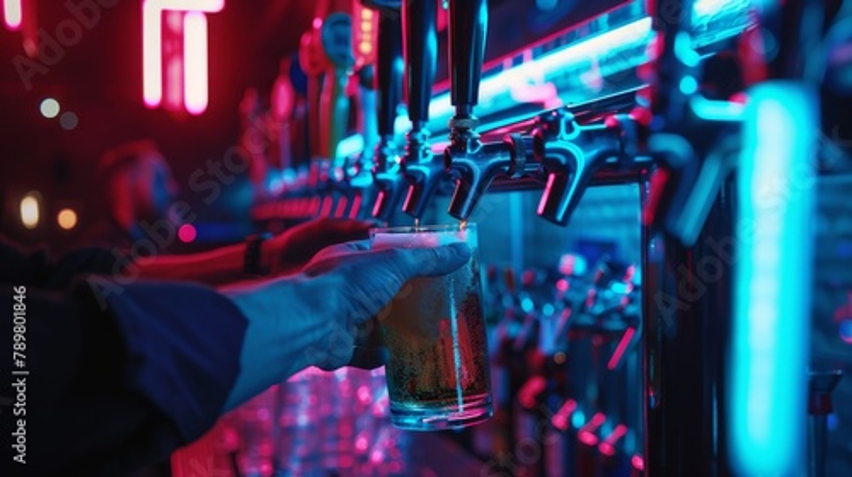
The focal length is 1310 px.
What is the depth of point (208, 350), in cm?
82.6
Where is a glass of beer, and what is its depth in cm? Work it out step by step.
Location: (435, 338)
Opposite edges: (430, 225), (442, 428)
Size in the image = √((442 − 430)² + (428 − 225)²) = 203 px
Physical size ≈ 15.5 cm
Depth = focal length × physical size ÷ size in the image = 1310 × 15.5 ÷ 203 = 100.0 cm
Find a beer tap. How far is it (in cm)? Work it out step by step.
Location: (576, 157)
Opposite edges: (537, 212), (614, 114)
Size in the image = √((614 − 537)² + (212 − 114)²) = 125 px
Physical size ≈ 8.5 cm
Depth = focal length × physical size ÷ size in the image = 1310 × 8.5 ÷ 125 = 89.1 cm
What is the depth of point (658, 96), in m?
0.86
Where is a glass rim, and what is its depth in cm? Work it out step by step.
Location: (423, 229)
Opposite edges: (370, 230), (476, 225)
Size in the image = √((476 − 370)² + (230 − 225)²) = 106 px
Physical size ≈ 8.2 cm
Depth = focal length × physical size ÷ size in the image = 1310 × 8.2 ÷ 106 = 101.3 cm
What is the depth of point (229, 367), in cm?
83.2
